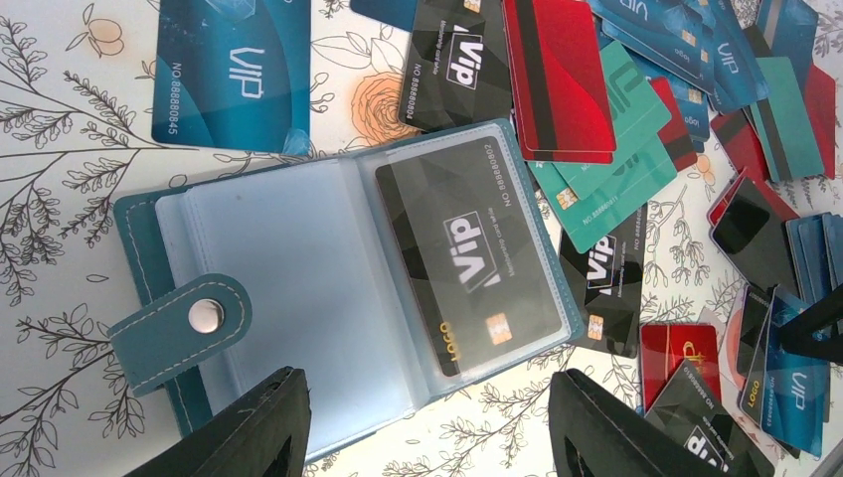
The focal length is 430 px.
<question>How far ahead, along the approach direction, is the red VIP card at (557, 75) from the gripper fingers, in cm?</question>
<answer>15.9 cm.</answer>
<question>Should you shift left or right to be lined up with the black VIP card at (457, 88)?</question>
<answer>I'd say right.</answer>
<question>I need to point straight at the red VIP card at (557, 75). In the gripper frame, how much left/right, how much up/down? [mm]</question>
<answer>Shift 63 mm right and 54 mm up.</answer>
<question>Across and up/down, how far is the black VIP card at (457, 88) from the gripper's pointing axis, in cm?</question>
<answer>Move 1.2 cm right and 5.0 cm up.</answer>
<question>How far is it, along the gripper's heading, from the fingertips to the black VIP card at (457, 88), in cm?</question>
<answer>13.5 cm ahead.</answer>
